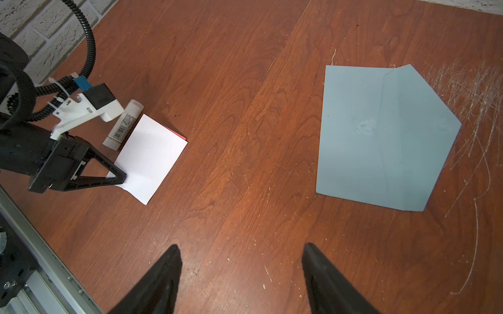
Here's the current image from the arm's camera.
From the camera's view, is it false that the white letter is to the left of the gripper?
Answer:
no
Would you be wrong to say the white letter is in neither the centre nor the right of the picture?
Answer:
no
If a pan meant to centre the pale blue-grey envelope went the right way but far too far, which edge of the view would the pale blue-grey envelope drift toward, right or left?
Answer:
left
